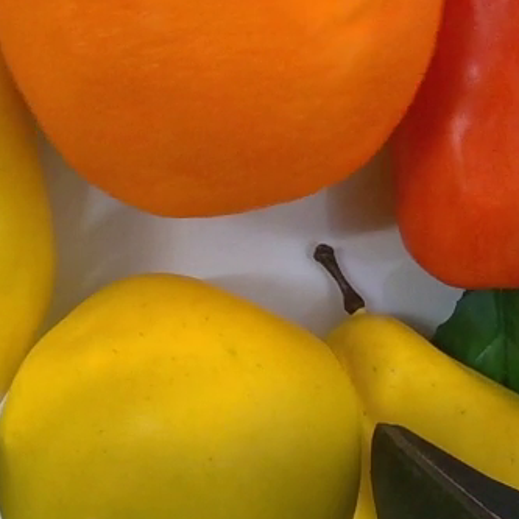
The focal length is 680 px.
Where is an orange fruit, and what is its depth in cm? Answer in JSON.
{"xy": [220, 91], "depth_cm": 10.1}
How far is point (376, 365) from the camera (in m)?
0.156
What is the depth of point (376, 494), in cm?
14.4
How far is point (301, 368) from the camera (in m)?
0.123
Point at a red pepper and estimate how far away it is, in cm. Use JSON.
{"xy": [499, 133], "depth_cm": 13.5}
